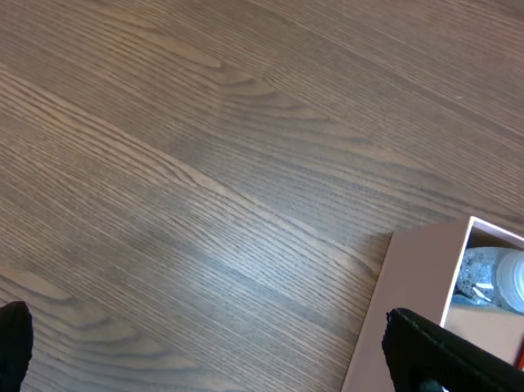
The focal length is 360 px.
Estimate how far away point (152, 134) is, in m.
0.370
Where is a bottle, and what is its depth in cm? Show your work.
Pixel: (510, 279)
Edges: (507, 309), (517, 250)
Apparent size = √((517 − 507)² + (309 − 250)²) = 60 px
True size ≈ 4.1 cm
Distance = focal length × true size / apparent size = 360 × 4.1 / 60 = 24.6 cm
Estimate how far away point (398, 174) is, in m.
0.384
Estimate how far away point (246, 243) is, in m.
0.353
